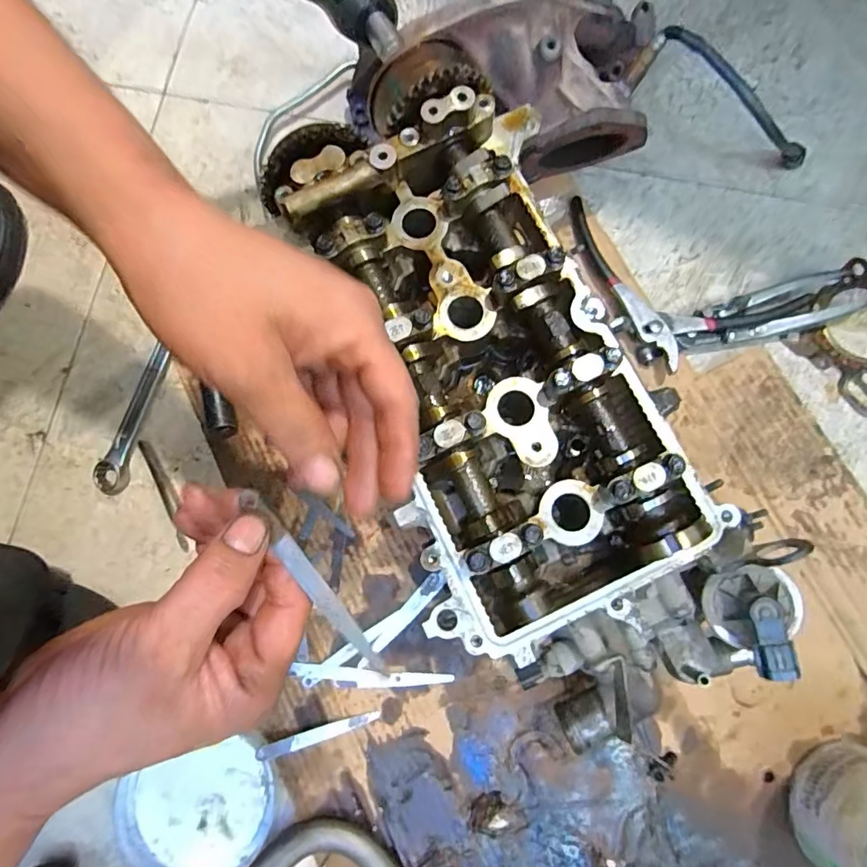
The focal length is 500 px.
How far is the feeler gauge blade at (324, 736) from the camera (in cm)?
40.2
